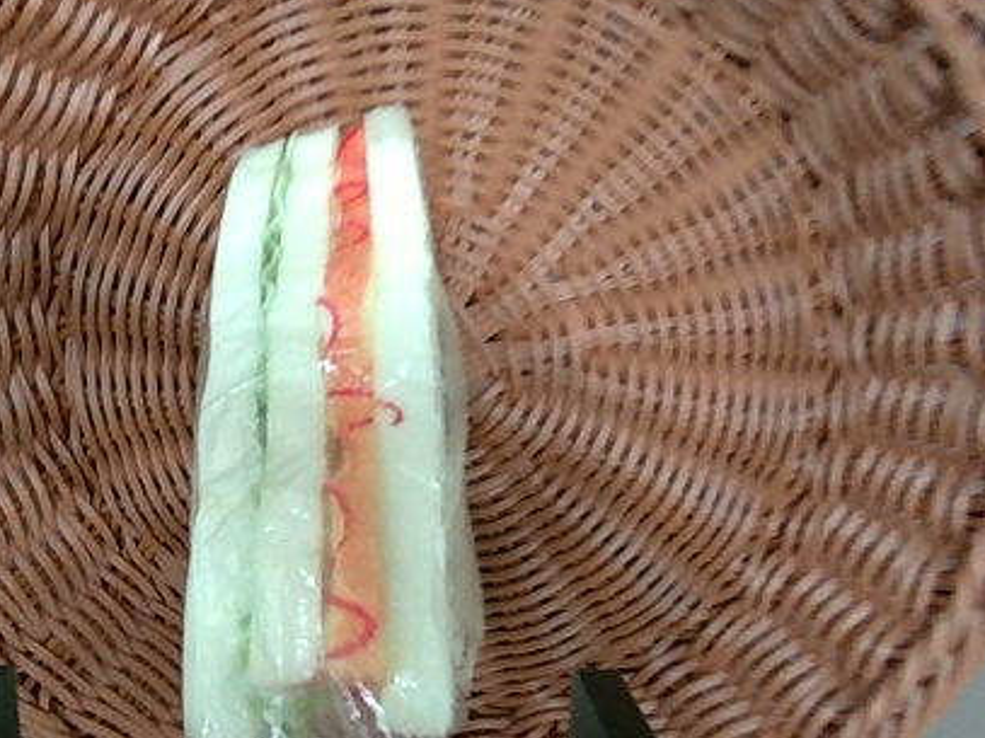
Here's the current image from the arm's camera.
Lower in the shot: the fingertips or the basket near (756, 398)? the fingertips
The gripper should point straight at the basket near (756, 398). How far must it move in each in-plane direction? 117 millimetres right / 33 millimetres up
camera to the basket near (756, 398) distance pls around 254 millimetres
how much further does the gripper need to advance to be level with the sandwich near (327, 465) around 18 millimetres
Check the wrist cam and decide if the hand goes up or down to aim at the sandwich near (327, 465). up
